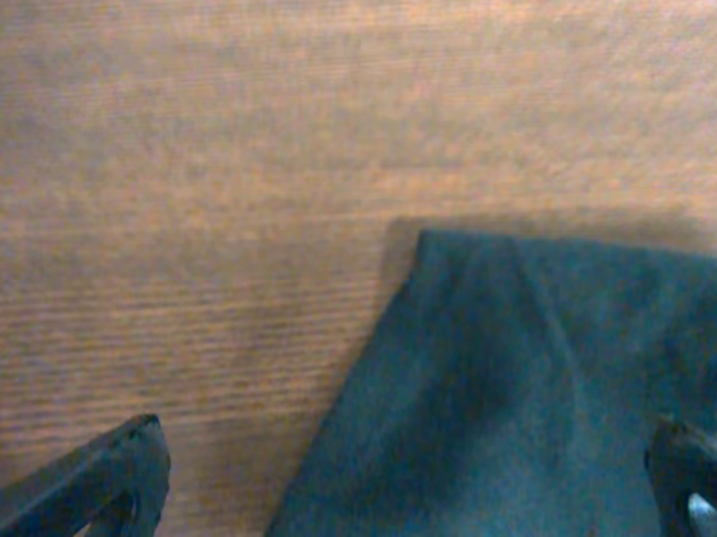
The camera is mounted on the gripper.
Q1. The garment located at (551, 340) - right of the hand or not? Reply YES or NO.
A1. YES

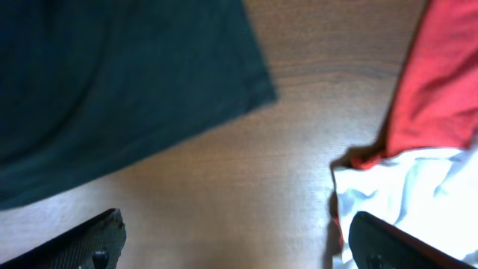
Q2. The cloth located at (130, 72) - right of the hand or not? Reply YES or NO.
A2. NO

